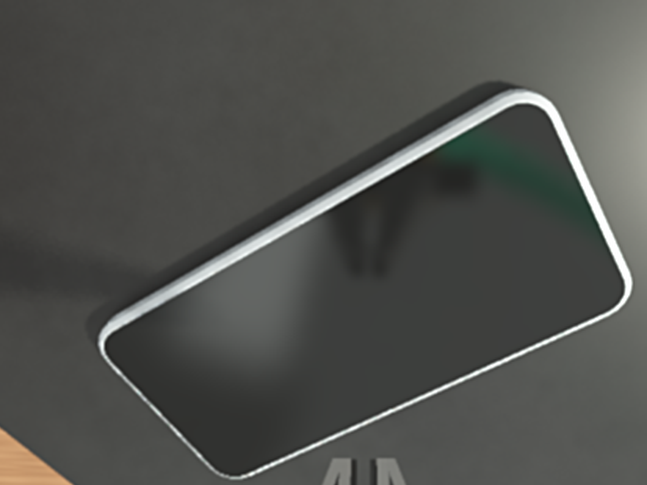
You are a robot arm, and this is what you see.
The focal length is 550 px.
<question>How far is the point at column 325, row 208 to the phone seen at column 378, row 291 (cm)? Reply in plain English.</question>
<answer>Taking depth into account, the point at column 325, row 208 and the phone seen at column 378, row 291 are 2.8 cm apart.</answer>
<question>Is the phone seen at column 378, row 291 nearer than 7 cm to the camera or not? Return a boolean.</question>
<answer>false</answer>
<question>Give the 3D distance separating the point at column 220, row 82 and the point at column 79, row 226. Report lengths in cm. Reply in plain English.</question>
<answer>The straight-line distance between the point at column 220, row 82 and the point at column 79, row 226 is 6.0 cm.</answer>
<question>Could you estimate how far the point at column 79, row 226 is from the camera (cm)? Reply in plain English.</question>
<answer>Looking through the camera, the point at column 79, row 226 is about 16.3 cm away.</answer>
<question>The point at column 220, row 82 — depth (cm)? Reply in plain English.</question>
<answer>The point at column 220, row 82 lies at roughly 14.3 cm from the camera.</answer>
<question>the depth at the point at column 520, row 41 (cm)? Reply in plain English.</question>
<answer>The camera sees the point at column 520, row 41 at a depth of 13.2 cm.</answer>
